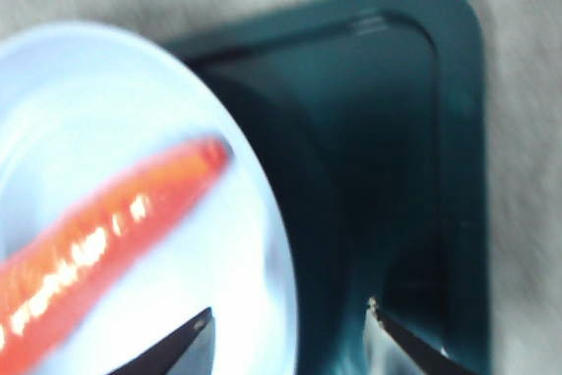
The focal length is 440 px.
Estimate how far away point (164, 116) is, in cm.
16.0
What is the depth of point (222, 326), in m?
0.165
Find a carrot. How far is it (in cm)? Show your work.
Pixel: (87, 285)
Opposite edges: (59, 218), (114, 282)
Size in pixels = √((114 − 59)² + (282 − 218)²) = 84 px
Actual size ≈ 3.1 cm
Depth = focal length × actual size / size in pixels = 440 × 3.1 / 84 = 16.2 cm
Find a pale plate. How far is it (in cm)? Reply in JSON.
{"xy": [233, 236], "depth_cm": 15.8}
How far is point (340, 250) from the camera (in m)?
0.150
